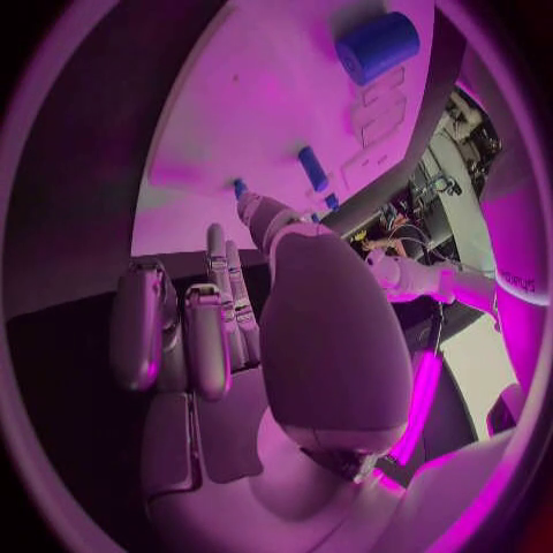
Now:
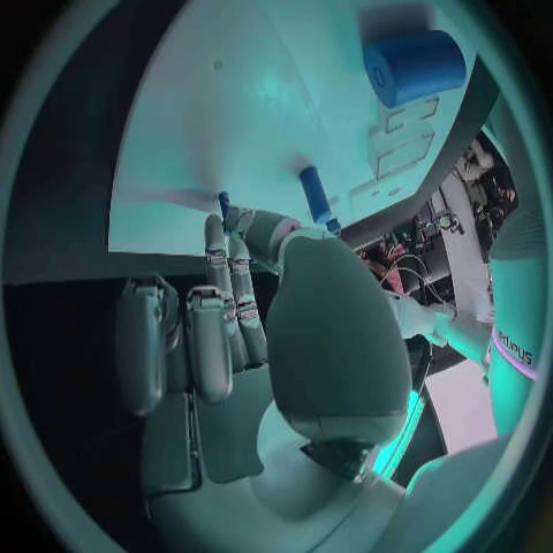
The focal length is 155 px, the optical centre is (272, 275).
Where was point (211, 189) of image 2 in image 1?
[227, 179]
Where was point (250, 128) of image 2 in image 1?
[257, 122]
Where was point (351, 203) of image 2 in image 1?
[345, 176]
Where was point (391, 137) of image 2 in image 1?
[369, 109]
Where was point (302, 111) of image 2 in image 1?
[295, 102]
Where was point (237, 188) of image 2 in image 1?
[249, 174]
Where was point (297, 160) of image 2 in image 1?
[295, 143]
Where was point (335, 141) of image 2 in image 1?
[324, 122]
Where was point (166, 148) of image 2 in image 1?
[192, 144]
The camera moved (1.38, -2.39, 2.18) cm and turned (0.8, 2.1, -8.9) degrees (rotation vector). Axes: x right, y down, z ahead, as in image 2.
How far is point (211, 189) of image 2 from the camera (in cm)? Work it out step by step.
Same point in image 1: (227, 179)
Lens distortion: too large to triangulate
Estimated depth ≈ 11.7 cm
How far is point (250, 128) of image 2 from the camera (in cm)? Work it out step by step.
Same point in image 1: (257, 122)
Lens distortion: small
Without the rotation = (257, 122) rotated by (-0.8, -2.1, 8.9) degrees = (275, 125)
Disparity in x = 275 − 250 = 25 px
Pixels from centre = 275 − 272 = 3 px
Depth = (focal length × move right − pixels from centre × move ahead) ÷ disparity = (155 × 1.38 − 3 × 2.18) ÷ 25 = (213.9 − 6.54) ÷ 25 = 207.36 ÷ 25 = 8.3 cm
